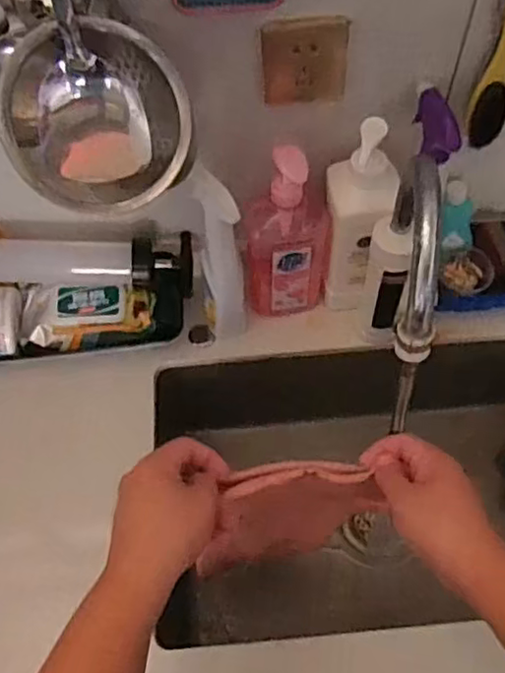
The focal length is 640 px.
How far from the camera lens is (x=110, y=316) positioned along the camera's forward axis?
2.756ft

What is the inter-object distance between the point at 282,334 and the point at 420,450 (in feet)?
1.187

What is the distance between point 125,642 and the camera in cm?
43.5

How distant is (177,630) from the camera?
0.900m

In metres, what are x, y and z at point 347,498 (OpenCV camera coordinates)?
(0.090, 0.154, 0.598)

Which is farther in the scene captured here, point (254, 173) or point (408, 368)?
point (254, 173)

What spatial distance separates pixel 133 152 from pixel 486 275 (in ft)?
1.667

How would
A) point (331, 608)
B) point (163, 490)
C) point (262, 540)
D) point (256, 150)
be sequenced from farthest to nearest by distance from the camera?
point (331, 608)
point (256, 150)
point (262, 540)
point (163, 490)

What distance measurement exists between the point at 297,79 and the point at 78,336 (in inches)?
16.32

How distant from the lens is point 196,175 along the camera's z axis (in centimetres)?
69.1

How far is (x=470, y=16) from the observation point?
620 millimetres

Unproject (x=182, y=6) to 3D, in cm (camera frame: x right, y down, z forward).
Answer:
(-6.3, -29.9, 58.7)

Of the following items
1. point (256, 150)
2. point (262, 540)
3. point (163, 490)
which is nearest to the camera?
point (163, 490)

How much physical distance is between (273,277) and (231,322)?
10.7cm

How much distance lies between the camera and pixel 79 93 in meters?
0.497

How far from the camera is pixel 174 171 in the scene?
568 mm

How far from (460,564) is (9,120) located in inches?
19.96

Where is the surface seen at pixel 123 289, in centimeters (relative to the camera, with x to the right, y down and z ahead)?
(-17.0, -6.1, 84.9)

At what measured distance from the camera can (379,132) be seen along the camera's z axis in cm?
64.6

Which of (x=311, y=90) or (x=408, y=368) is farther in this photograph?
(x=311, y=90)

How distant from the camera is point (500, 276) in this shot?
0.834 m

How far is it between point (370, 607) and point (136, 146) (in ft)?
2.330

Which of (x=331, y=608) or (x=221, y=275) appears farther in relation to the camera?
(x=331, y=608)
